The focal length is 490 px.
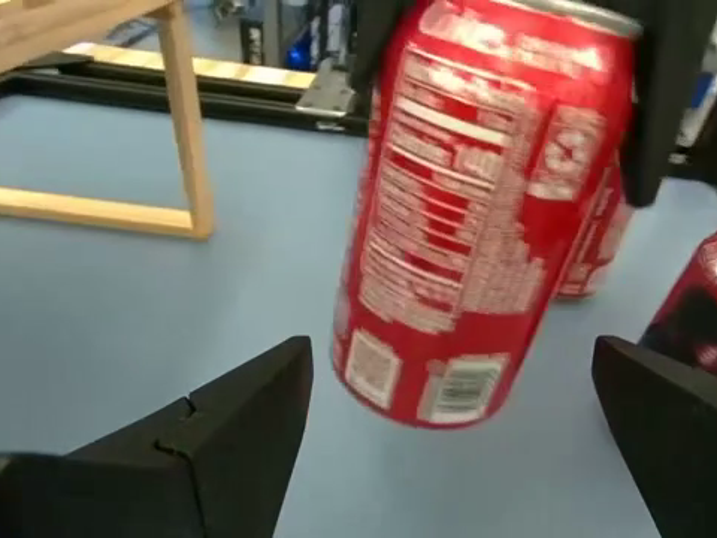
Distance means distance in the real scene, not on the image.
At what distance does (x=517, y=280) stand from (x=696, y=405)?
6.1 cm

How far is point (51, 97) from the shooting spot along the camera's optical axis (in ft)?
1.740

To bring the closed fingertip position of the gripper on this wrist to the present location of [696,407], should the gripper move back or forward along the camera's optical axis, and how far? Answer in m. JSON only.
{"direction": "back", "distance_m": 0.040}

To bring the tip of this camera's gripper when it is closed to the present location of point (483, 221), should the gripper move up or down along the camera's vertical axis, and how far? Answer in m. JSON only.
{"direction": "up", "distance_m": 0.032}

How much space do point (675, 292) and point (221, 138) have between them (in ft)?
1.416

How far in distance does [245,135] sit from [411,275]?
1.404 ft

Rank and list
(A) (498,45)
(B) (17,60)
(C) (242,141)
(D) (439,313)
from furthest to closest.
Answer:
(C) (242,141)
(B) (17,60)
(D) (439,313)
(A) (498,45)

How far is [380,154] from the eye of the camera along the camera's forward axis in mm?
127

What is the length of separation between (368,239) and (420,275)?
19mm

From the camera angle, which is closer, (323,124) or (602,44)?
(602,44)

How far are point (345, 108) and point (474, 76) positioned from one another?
42.9 centimetres

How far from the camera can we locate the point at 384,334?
0.463 ft

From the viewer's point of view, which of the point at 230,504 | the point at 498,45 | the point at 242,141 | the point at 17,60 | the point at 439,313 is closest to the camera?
the point at 230,504

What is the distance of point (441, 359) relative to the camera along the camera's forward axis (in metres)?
0.138

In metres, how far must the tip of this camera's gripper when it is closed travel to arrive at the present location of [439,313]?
0.025

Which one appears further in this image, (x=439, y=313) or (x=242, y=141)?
(x=242, y=141)

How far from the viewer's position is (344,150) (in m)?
0.501

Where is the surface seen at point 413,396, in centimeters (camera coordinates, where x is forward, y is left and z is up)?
(14.6, -1.7, -3.9)

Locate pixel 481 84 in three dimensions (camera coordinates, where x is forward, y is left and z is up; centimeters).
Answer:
(10.5, -2.8, 4.1)

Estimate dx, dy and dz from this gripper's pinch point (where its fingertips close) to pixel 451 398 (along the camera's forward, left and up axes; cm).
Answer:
(3.8, -0.7, -1.9)

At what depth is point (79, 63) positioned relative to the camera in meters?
0.543

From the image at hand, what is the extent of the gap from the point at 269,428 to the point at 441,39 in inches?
3.54

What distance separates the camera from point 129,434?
0.067 meters

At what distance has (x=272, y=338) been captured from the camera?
307mm

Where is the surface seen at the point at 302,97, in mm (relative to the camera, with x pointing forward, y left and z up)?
(528, 58, 183)

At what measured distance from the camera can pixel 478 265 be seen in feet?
0.401

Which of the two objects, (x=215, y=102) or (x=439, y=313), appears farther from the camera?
(x=215, y=102)
